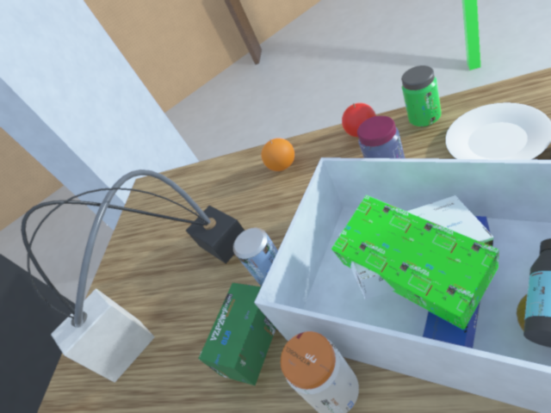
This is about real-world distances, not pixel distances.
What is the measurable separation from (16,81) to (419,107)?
3.902 ft

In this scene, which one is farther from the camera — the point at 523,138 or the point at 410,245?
the point at 523,138

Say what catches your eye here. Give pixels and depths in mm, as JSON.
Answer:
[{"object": "jar", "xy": [319, 372], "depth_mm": 453}, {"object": "box", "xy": [419, 259], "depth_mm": 487}]

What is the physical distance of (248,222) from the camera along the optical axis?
2.673ft

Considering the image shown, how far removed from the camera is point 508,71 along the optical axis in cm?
190.0

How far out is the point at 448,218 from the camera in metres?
0.540

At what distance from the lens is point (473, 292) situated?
446 millimetres

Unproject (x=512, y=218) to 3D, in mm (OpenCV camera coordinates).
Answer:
(339, 17, 598)

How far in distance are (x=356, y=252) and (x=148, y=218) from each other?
22.82 inches

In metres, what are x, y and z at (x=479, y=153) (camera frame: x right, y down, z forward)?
(0.341, -0.088, 0.699)

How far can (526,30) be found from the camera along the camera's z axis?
203.5cm

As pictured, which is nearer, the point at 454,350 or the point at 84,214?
the point at 454,350

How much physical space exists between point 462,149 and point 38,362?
142.9cm

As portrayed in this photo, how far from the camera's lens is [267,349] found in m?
0.618

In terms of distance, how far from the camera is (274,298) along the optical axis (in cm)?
56.6

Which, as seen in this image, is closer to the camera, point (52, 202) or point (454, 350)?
point (454, 350)

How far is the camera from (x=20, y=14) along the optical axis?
133.9 centimetres

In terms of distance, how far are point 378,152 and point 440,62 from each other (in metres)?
1.784
